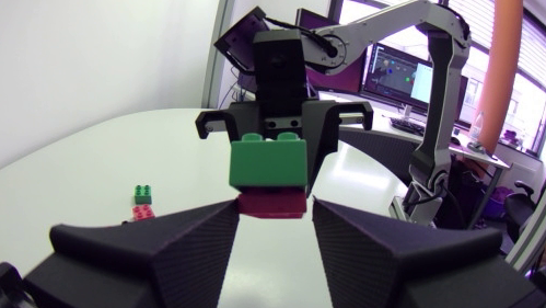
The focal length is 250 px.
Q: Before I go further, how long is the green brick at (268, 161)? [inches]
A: 1.2 inches
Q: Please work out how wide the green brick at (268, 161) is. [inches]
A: 0.7 inches
